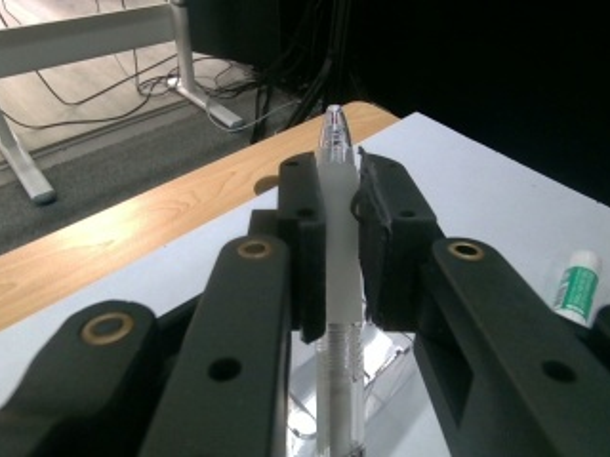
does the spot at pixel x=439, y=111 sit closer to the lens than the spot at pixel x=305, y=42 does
yes
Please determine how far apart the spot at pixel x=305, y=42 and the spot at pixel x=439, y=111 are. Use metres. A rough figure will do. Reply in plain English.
Just about 0.7m.
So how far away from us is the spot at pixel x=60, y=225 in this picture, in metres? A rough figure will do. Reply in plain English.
The camera is 1.2m from the spot at pixel x=60, y=225.
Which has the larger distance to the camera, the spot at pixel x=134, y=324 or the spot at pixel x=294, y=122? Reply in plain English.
That's the spot at pixel x=294, y=122.
